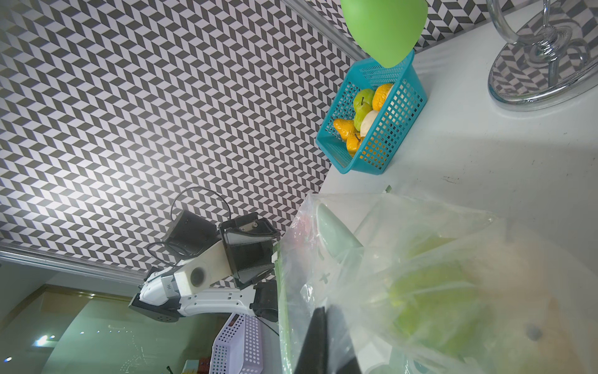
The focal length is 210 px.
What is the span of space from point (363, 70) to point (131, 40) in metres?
0.613

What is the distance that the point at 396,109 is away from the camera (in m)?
0.427

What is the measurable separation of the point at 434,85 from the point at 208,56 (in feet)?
1.932

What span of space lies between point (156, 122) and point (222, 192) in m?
0.265

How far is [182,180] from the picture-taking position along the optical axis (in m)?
0.664

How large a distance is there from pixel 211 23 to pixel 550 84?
0.712m

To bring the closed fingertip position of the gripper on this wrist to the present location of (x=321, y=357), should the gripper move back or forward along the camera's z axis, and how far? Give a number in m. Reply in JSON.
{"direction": "back", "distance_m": 0.029}

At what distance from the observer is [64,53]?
0.495 meters

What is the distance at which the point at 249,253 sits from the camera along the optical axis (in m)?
0.301

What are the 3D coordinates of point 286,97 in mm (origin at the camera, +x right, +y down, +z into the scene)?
(-78, -297, 698)

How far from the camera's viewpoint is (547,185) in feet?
0.775

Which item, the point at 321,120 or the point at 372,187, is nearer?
the point at 372,187

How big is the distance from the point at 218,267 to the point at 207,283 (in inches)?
0.85

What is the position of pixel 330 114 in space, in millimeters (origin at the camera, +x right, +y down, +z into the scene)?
(68, -235, 674)

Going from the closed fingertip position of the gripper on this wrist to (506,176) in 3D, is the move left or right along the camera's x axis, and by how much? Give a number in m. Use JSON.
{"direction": "right", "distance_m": 0.252}

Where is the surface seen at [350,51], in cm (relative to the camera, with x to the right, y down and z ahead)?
(13.9, -44.5, 70.4)

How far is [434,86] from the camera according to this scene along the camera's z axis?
0.446 m

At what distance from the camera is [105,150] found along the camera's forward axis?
57.3cm

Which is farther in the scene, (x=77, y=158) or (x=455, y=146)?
(x=77, y=158)

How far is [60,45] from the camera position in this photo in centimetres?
48.9

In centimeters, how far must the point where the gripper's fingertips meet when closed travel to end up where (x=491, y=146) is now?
35.1

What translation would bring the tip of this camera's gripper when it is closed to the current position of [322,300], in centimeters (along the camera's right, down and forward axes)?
(0.5, 2.4, 6.2)

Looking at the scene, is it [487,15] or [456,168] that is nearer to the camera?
[456,168]

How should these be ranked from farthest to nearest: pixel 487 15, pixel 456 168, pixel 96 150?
pixel 96 150 > pixel 487 15 > pixel 456 168

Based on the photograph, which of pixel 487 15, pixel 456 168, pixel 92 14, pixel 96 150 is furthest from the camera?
pixel 96 150

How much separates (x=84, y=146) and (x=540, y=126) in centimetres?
93.9

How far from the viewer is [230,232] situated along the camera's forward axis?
0.297 meters
